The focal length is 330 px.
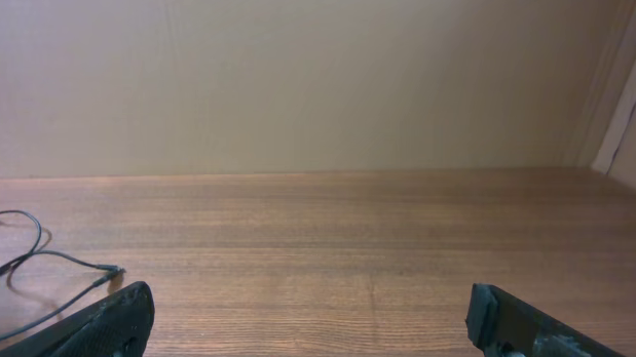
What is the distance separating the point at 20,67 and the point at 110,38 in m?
0.166

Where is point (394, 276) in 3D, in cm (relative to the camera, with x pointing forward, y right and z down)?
(37.4, 8.5, 11.0)

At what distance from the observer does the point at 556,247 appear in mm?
419

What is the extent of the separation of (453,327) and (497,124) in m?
0.435

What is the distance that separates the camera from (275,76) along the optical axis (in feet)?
1.846

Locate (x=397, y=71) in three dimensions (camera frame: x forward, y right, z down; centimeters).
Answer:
(56.4, 13.4, -18.2)

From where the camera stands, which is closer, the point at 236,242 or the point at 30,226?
the point at 236,242

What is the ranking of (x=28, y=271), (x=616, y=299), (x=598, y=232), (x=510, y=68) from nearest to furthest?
(x=616, y=299)
(x=28, y=271)
(x=598, y=232)
(x=510, y=68)

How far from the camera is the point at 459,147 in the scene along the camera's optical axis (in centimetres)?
62.9

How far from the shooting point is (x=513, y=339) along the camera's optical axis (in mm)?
78

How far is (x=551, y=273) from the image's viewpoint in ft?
1.234

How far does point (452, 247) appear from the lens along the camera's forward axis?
42.0cm

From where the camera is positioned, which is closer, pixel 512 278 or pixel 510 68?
pixel 512 278

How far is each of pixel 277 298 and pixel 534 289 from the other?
27.3cm

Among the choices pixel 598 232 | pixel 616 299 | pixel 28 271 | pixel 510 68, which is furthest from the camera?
pixel 510 68

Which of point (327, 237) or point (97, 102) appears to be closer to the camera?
point (327, 237)

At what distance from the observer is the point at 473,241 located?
0.431 meters

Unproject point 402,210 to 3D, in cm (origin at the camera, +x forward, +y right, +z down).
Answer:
(50.3, 12.7, 4.9)

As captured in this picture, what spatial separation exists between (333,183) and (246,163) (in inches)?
6.76

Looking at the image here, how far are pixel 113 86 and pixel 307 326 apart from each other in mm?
515

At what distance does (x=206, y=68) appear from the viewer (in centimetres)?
55.4

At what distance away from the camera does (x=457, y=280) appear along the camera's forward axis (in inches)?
14.44

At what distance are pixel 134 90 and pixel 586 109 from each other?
2.640 feet
